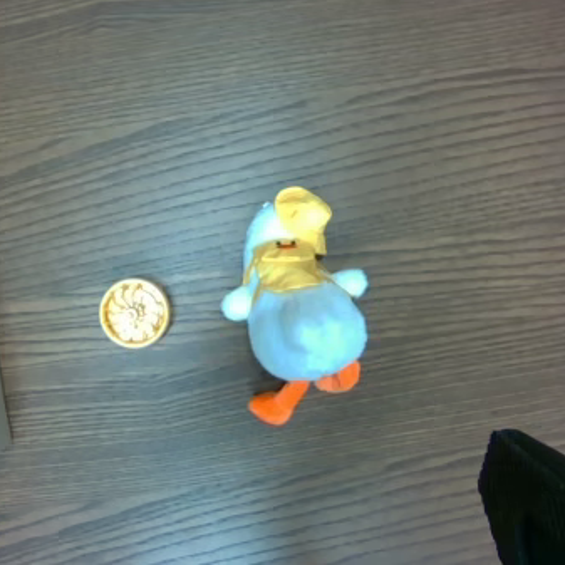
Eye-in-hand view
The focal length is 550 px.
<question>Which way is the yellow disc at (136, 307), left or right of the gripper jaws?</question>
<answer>Left</answer>
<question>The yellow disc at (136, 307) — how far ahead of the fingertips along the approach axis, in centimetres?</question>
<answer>27.4 cm</answer>
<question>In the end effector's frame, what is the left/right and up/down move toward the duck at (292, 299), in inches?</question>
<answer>Right 1.9 in, down 3.7 in</answer>
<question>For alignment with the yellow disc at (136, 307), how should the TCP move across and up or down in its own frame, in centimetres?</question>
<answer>Left 5.9 cm, down 12.4 cm</answer>
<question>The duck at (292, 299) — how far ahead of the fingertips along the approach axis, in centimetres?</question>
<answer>23.3 cm</answer>
